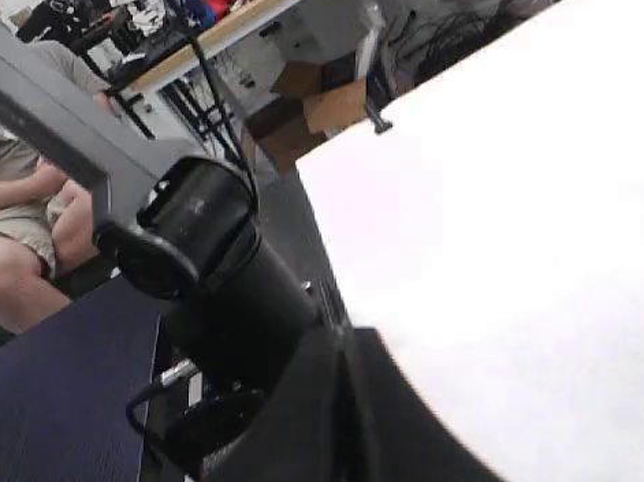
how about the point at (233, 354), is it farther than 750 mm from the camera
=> No
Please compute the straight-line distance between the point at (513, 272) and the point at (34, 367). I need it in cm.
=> 54.7 cm
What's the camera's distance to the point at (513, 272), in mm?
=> 463 mm
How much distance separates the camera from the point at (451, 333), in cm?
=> 45.1 cm
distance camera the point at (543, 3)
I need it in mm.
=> 2519 mm
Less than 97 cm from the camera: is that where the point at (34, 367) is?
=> Yes
